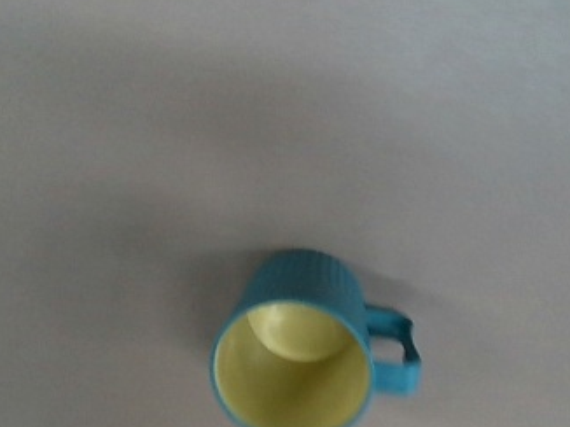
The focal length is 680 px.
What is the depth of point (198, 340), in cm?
44.5
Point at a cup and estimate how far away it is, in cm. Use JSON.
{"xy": [296, 371], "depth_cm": 42.2}
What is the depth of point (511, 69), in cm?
37.4
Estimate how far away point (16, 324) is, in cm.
45.6
